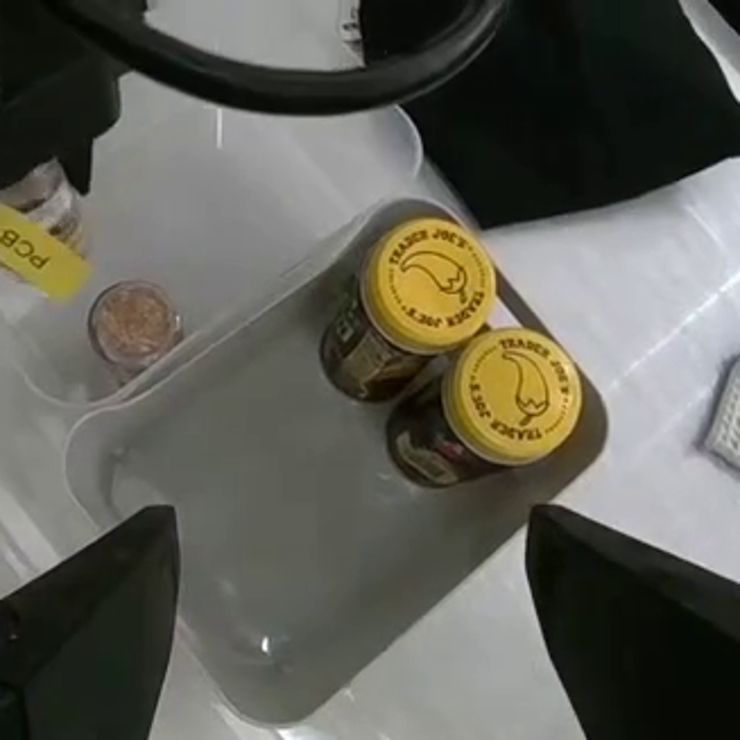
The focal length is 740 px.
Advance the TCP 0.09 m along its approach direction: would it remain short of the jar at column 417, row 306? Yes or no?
Yes
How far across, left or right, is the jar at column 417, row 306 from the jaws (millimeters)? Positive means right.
+34
